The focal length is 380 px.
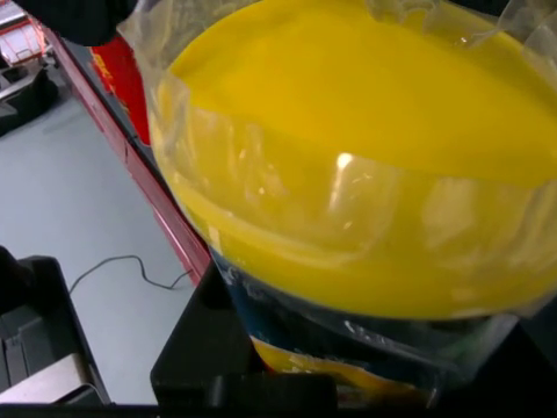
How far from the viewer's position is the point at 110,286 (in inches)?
60.32

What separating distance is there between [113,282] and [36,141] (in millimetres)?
1349

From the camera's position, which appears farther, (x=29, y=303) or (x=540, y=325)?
(x=29, y=303)

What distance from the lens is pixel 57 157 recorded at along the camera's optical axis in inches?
86.42

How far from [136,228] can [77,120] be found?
1127 mm

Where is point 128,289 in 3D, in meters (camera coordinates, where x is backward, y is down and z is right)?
(-1.497, 0.310, -0.575)

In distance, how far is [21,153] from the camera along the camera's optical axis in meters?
2.328

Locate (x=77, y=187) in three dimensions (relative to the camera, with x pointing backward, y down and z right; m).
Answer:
(-1.978, -0.108, -1.013)

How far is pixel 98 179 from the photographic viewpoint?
1.971 metres

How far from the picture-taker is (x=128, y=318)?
142.0 cm

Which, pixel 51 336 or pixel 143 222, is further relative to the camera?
pixel 143 222

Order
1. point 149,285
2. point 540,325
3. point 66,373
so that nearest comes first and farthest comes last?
point 540,325
point 66,373
point 149,285

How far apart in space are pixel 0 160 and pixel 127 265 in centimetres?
138.9

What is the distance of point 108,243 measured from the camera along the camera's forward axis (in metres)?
1.676

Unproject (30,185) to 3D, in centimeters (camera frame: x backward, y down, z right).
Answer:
(-209.6, -12.7, -131.4)

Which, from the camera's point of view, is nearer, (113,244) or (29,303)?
(29,303)

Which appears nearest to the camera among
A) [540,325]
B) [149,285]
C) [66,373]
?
[540,325]

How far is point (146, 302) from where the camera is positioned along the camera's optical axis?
144.0 centimetres

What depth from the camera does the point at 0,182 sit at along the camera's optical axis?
219.3 cm

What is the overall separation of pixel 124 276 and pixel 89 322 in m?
0.199

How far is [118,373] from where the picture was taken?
1297mm

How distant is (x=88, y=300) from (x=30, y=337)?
1179mm

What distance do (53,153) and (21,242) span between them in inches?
24.39
